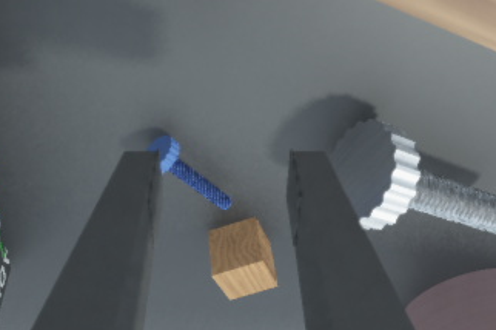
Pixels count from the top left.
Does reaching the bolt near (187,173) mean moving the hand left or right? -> Looks like left.
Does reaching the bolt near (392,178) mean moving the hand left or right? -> Looks like right.
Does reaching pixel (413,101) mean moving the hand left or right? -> Looks like right.
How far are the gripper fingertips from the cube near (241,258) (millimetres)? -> The cube near (241,258) is 91 mm away.
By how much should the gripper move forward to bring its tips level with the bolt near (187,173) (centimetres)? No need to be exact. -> The bolt near (187,173): 4 cm.
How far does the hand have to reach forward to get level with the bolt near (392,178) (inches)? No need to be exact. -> I'd say 1 in.
